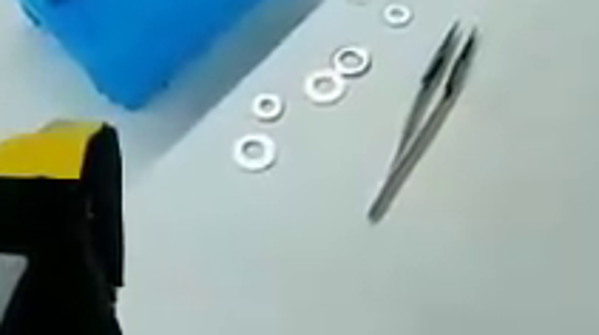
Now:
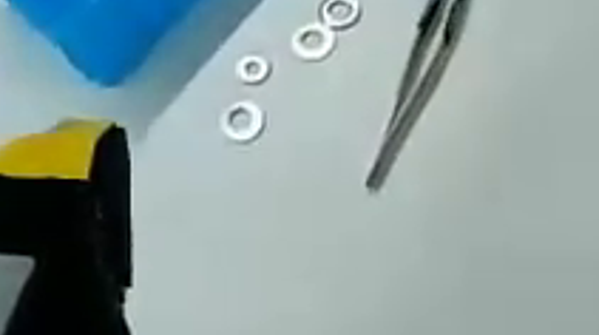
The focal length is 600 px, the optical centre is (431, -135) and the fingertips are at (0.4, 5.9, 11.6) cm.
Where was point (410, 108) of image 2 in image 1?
[411, 152]
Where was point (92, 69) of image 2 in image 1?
[115, 94]
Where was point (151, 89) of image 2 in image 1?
[170, 116]
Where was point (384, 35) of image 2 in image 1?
[391, 86]
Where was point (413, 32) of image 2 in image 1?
[417, 85]
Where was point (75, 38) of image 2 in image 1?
[100, 63]
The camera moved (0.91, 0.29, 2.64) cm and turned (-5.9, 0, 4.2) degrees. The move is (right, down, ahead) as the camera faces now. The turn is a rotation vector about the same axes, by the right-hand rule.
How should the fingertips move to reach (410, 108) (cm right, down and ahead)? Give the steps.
Match in image 1: (411, 152)
Lens distortion: too large to triangulate
Estimated depth ~ 23.7 cm
Right of the camera ~ -0.9 cm
Down from the camera ~ 10.2 cm
From the fingertips = (right, down, depth) - fingertips = (-0.9, 10.2, 23.7) - (0.4, 5.9, 11.6) = (-1.3, 4.3, 12.1) cm
Would the fingertips close on that exact spot? no
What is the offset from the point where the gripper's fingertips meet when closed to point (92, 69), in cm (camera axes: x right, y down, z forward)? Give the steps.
Match in image 1: (115, 94)
Lens distortion: too large to triangulate
Estimated depth ~ 22.1 cm
Right of the camera ~ -14.8 cm
Down from the camera ~ 8.9 cm
From the fingertips = (right, down, depth) - fingertips = (-14.8, 8.9, 22.1) - (0.4, 5.9, 11.6) = (-15.2, 3.0, 10.5) cm
Would the fingertips close on that exact spot? no
